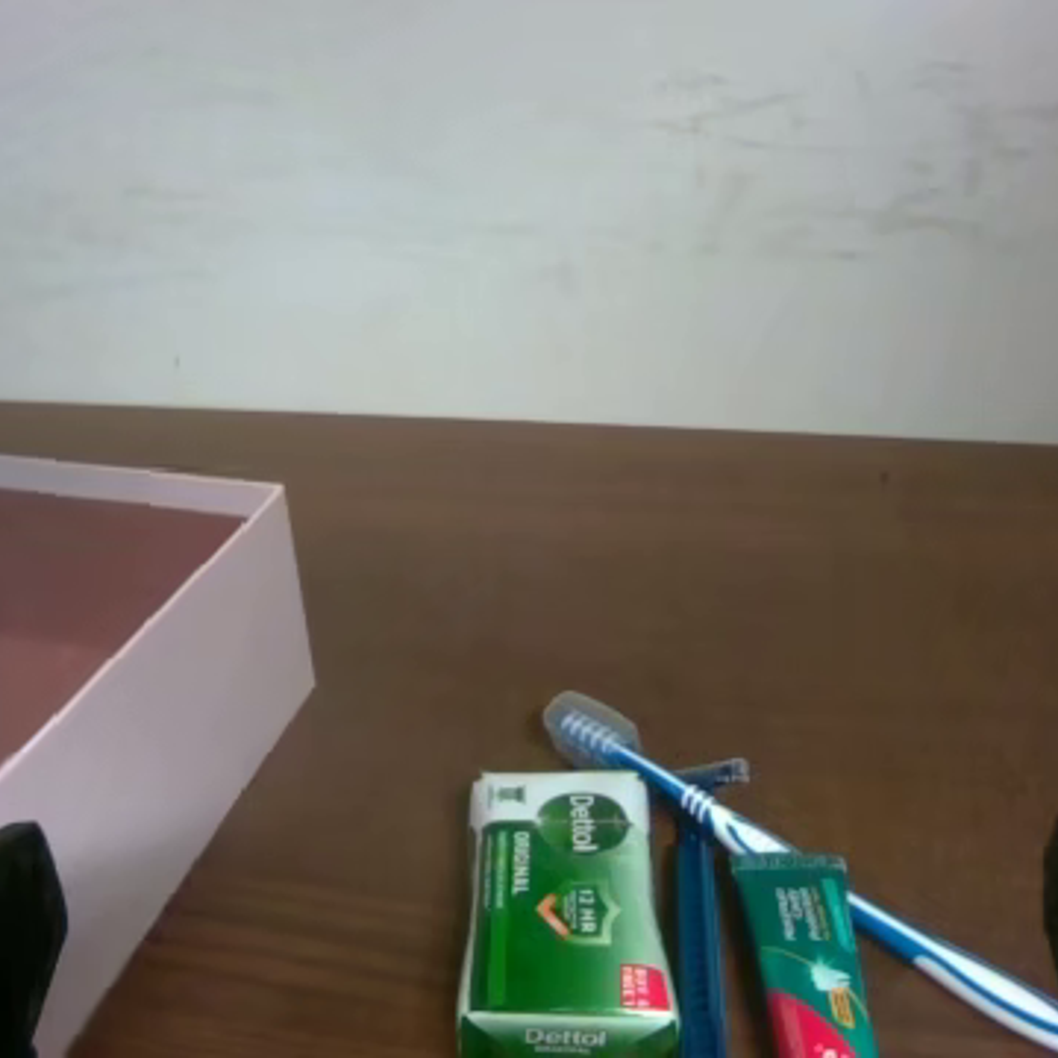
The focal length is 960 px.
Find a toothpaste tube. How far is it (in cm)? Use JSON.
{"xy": [797, 956], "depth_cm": 25.6}
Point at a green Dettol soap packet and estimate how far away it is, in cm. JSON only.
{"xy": [574, 912], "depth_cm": 25.6}
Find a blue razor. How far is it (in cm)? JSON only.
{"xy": [697, 927], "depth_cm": 26.9}
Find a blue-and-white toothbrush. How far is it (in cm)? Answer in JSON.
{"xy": [745, 833], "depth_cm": 30.1}
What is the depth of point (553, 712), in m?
0.344
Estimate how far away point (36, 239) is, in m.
0.624
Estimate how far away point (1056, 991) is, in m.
0.082
